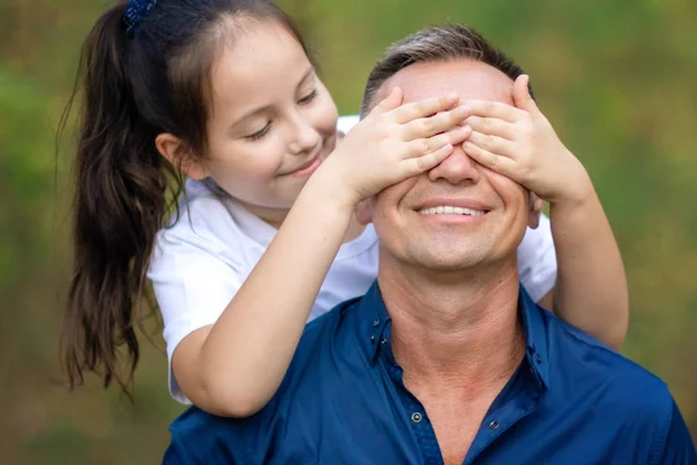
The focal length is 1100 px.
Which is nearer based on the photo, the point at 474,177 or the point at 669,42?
the point at 474,177

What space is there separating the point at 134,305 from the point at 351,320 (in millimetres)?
801

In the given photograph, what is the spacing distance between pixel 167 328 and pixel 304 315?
0.49 metres

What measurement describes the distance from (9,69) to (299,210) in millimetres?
3225

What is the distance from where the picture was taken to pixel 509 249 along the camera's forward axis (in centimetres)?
245

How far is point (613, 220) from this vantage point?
5.28m

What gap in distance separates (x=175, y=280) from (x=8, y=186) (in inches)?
101

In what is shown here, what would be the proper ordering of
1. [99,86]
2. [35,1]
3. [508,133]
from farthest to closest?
[35,1], [99,86], [508,133]

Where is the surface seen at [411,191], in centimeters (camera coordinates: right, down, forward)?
(14, -9, 242)

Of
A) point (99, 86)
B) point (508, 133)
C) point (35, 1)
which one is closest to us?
point (508, 133)

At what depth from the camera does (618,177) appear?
17.7 ft

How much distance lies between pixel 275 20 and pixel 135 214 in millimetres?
683

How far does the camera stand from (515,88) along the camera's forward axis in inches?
97.6

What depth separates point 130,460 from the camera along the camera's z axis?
16.4ft

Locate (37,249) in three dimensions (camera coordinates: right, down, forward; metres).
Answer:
(-1.49, 0.08, 5.28)

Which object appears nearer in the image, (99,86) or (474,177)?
(474,177)

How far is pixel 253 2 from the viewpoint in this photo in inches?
118

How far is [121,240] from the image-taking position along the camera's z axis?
314 cm

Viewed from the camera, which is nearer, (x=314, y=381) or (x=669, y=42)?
(x=314, y=381)

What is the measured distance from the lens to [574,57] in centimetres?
569

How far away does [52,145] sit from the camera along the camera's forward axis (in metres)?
5.21

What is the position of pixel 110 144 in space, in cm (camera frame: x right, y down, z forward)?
(-67, -25, 312)

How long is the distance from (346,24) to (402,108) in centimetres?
359
